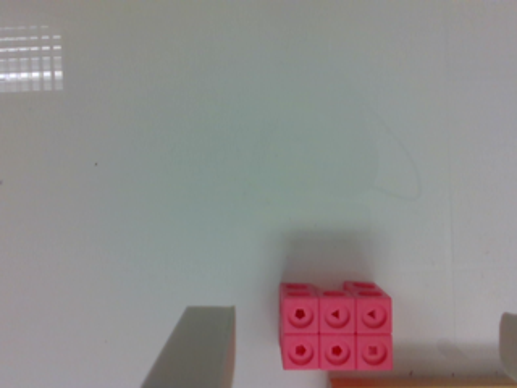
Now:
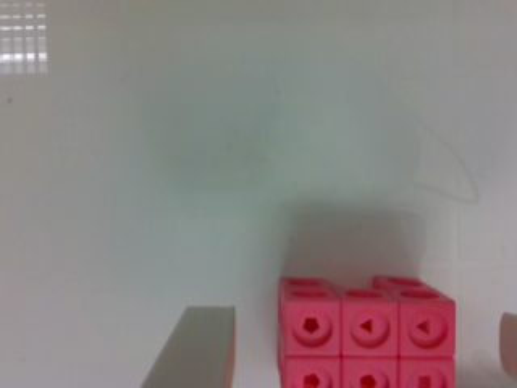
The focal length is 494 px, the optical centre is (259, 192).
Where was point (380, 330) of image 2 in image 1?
[344, 317]
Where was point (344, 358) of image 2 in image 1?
[321, 334]
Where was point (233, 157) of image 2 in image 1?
[247, 201]
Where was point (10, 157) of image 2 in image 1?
[97, 202]
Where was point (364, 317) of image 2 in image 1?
[333, 308]
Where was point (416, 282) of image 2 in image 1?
[371, 285]
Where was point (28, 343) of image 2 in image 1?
[109, 328]
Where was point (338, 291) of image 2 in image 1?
[318, 292]
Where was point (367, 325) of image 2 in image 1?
[336, 314]
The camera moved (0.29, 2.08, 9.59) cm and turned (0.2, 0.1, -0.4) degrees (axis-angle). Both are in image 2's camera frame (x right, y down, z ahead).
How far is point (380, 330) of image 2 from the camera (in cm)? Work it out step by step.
In image 1: (344, 317)
Lens distortion: small
With the camera's turn undone = (344, 317) rotated by (-0.2, -0.1, 0.4) degrees = (342, 319)
Disparity in x = 342 - 380 = -38 px
Pixels from centre = 342 - 259 = 83 px
Depth = (focal length * move right - pixels from centre * move ahead) / disparity = (494 * 0.29 - 83 * 9.59) / (-38) = (143.26 - 795.97) / (-38) = -652.71 / (-38) = 17.2 cm
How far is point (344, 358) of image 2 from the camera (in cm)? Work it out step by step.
In image 1: (321, 334)
Lens distortion: small
With the camera's turn undone = (321, 334) rotated by (-0.2, -0.1, 0.4) degrees = (319, 336)
Disparity in x = 319 - 344 = -25 px
Pixels from centre = 319 - 259 = 60 px
Depth = (focal length * move right - pixels from centre * move ahead) / disparity = (494 * 0.29 - 60 * 9.59) / (-25) = (143.26 - 575.4) / (-25) = -432.14 / (-25) = 17.3 cm
